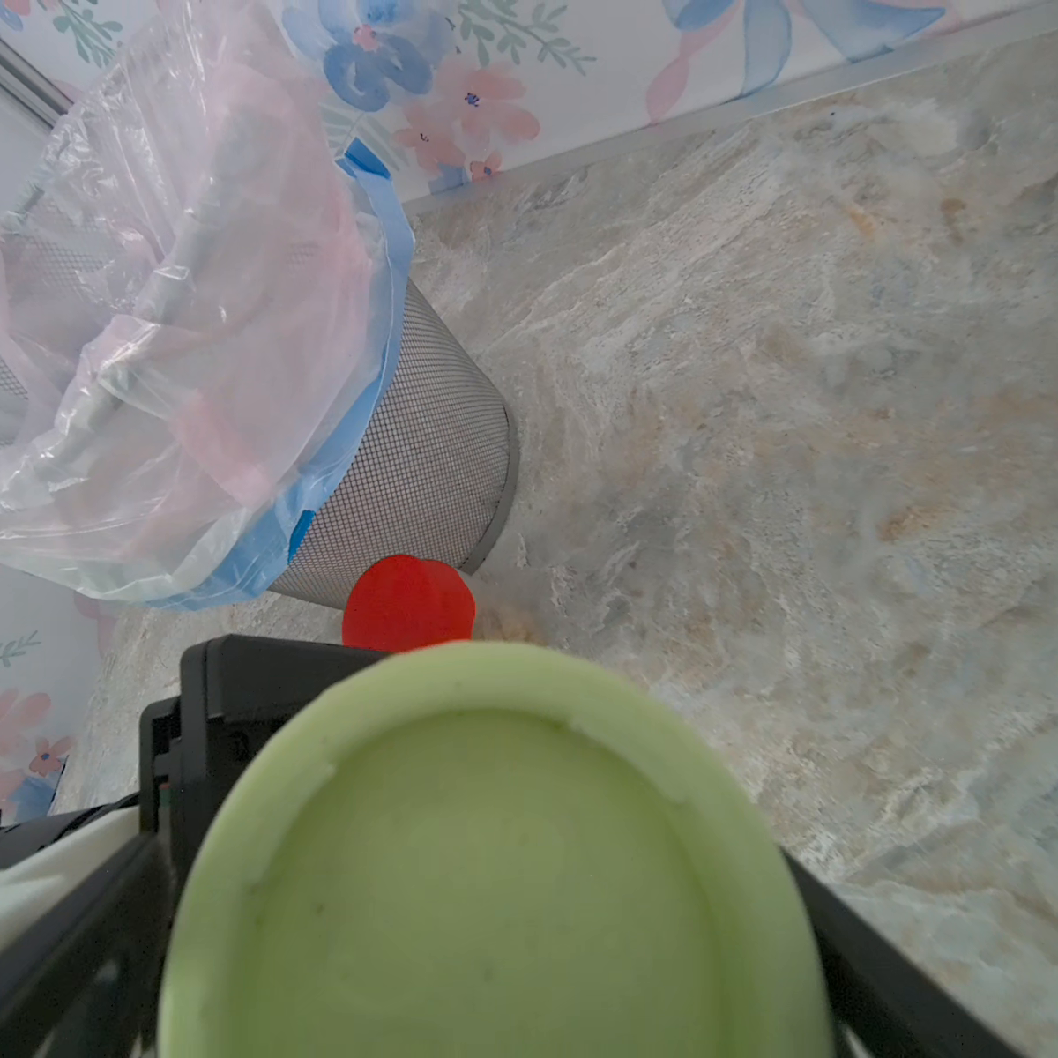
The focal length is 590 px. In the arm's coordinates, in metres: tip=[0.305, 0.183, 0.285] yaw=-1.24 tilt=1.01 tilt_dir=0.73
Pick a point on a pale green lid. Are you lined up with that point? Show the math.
Pale green lid: pixel (492, 938)
Going straight down, the gripper lands at: (743, 840)
Error right in the image ~ 0.011 m (measured in the arm's xy plane; from this camera angle, the point appears left of the landing spot)
Error up in the image ~ -0.007 m
Image right, in the arm's axes = (cos(yaw), sin(yaw)) = (cos(-1.24), sin(-1.24)) = (0.325, -0.946)
Image up, in the arm's axes = (-sin(yaw), cos(yaw)) = (0.946, 0.325)
Move = error right * image right + error up * image up = 0.011 * (0.325, -0.946) + (-0.007) * (0.946, 0.325) = (-0.003, -0.013) m
Goal = tip + move = (0.305, 0.183) + (-0.003, -0.013) = (0.302, 0.170) m
Length of the move = sqrt((-0.003)**2 + (-0.013)**2) = 0.013 m
Lined up (within 0.02 m)? 0.013 < 0.02, so yes
